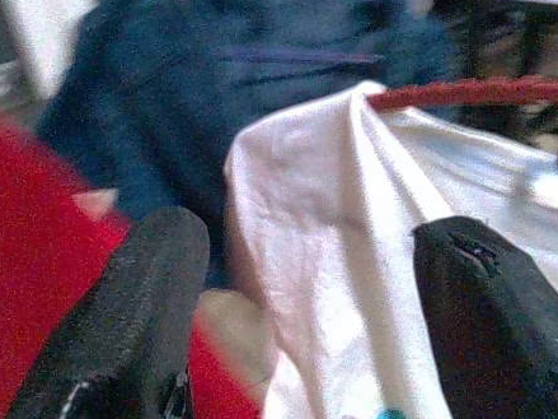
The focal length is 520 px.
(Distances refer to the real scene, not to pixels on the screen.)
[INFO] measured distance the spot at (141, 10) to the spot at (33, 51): 0.486 m
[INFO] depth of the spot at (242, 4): 0.433 m
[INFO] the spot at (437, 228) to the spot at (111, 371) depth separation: 0.030 m
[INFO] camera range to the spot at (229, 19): 0.436 m
